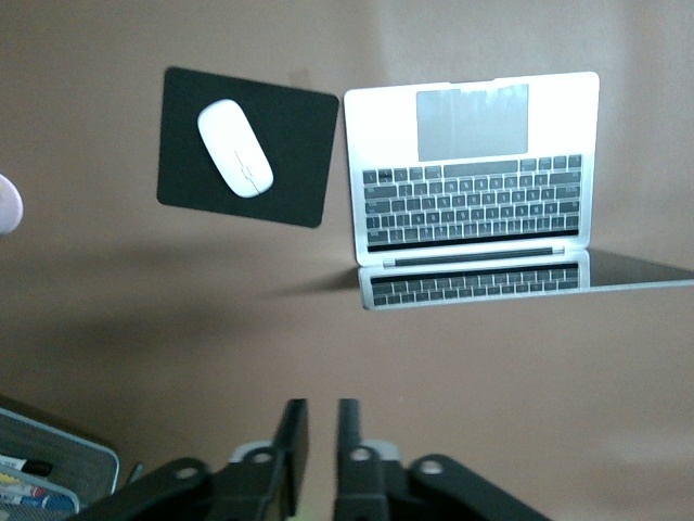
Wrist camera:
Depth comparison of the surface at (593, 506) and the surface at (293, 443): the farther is the surface at (593, 506).
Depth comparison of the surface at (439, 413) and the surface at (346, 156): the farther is the surface at (439, 413).
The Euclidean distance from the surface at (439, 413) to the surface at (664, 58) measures 53 cm.
